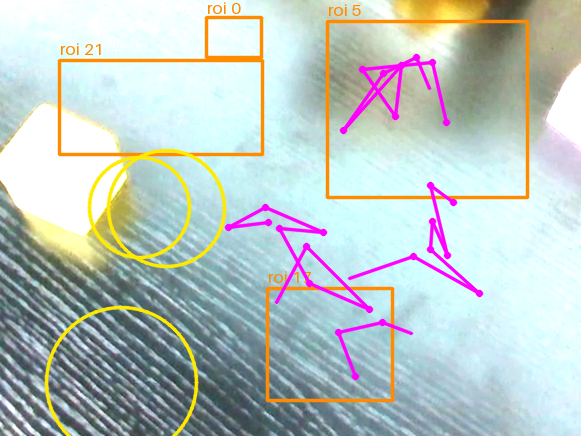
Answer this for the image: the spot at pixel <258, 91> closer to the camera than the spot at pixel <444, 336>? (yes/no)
no

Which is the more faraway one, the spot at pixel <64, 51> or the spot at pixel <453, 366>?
Depth comparison of the spot at pixel <64, 51> and the spot at pixel <453, 366>: the farther is the spot at pixel <64, 51>.

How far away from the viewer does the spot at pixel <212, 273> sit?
The range from the camera to the spot at pixel <212, 273> is 0.359 metres.

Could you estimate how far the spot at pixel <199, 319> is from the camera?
The range from the camera to the spot at pixel <199, 319> is 0.349 metres.

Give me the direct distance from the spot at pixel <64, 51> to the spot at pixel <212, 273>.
Measured in 3D, the distance from the spot at pixel <64, 51> to the spot at pixel <212, 273> is 0.144 metres.

